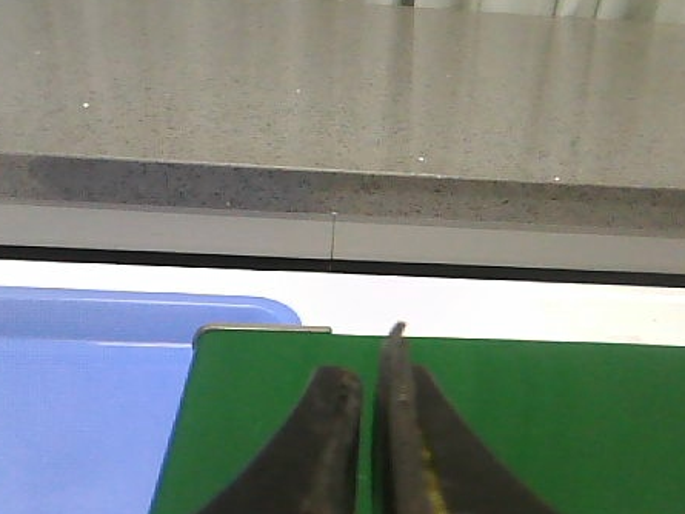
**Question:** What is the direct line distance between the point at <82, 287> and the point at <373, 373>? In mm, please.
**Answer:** 291 mm

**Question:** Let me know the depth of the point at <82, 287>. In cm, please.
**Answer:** 60.7 cm

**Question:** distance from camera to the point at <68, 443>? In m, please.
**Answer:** 0.457 m

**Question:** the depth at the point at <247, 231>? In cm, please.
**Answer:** 63.0 cm

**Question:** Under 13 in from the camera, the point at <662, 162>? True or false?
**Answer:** false

